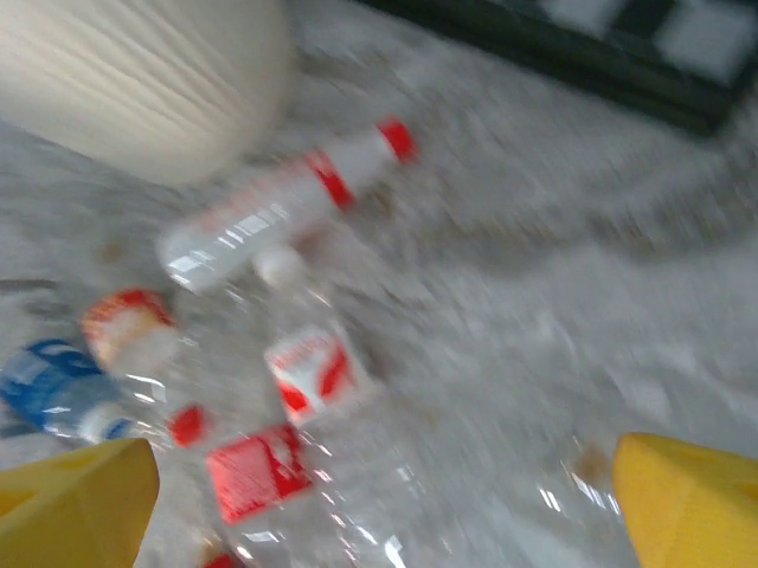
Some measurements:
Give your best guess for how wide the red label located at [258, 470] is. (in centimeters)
5.9cm wide.
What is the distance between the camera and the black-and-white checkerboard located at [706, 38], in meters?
About 0.273m.
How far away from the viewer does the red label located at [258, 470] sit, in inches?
Roughly 11.5in from the viewpoint.
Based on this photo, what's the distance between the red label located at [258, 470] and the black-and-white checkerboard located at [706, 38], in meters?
About 0.380m apart.
